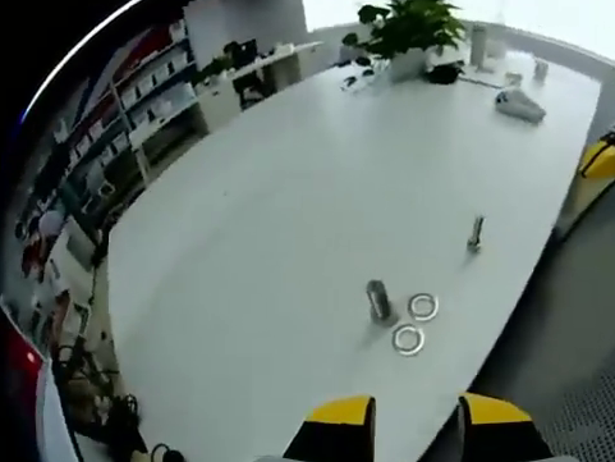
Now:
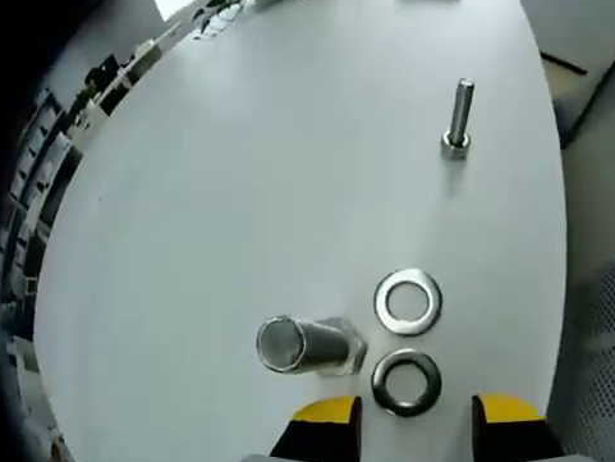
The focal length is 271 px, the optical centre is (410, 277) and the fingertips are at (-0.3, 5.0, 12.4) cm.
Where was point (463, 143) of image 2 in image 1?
[477, 245]
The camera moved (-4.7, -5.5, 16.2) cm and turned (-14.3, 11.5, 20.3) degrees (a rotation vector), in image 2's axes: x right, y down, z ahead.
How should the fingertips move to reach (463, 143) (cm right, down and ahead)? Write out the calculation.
In image 1: (477, 245)
Lens distortion: noticeable, but triangulation still works here
Without the rotation = (477, 245) rotated by (14.3, -11.5, -20.3) degrees = (397, 163)
Parallax in x = 397 - 463 = -66 px
Pixels from centre = 397 - 410 = -13 px
Depth = (focal length · move right - pixels from centre · move ahead) / parallax = (271 · (-4.7) - (-13) · 16.2) / (-66) = (-1273.7 - (-210.6)) / (-66) = -1063.1 / (-66) = 16.1 cm
Right of the camera ≈ 3.5 cm
Down from the camera ≈ -8.8 cm
From the fingertips = (right, down, depth) - fingertips = (3.5, -8.8, 16.1) - (-0.3, 5.0, 12.4) = (3.8, -13.8, 3.7) cm
If I closed now, would that point be between the fingertips? no
